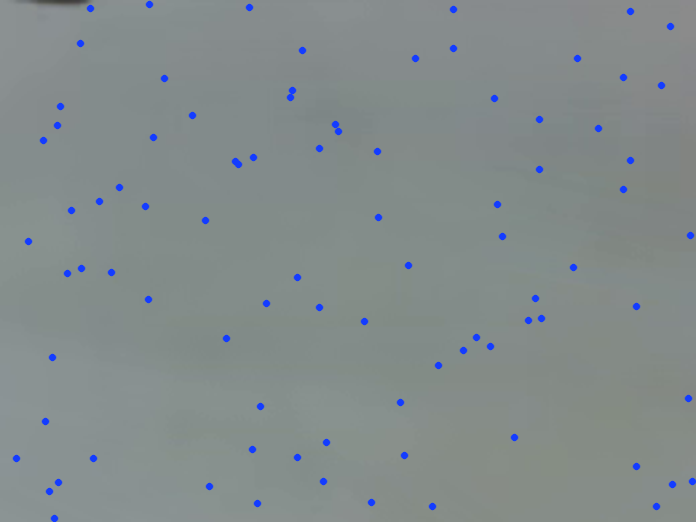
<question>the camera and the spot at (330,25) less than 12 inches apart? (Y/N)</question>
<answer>N</answer>
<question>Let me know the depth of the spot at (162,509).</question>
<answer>21.9 inches</answer>
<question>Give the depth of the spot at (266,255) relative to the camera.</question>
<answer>20.0 inches</answer>
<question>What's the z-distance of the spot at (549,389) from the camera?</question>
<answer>20.7 inches</answer>
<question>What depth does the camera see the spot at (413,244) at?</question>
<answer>19.8 inches</answer>
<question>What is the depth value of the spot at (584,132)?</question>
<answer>19.0 inches</answer>
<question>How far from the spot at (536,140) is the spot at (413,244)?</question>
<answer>2.0 inches</answer>
